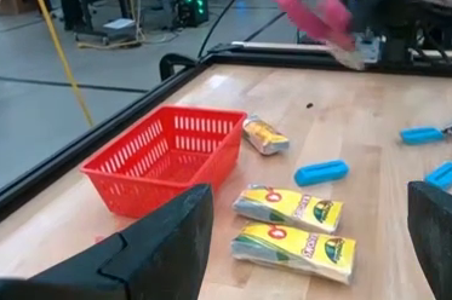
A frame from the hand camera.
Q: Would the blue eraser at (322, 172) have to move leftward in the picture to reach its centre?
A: yes
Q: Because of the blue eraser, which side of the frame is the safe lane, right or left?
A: left
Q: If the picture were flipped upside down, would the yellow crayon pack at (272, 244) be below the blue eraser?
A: no
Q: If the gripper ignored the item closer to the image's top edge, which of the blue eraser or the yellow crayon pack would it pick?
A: the yellow crayon pack
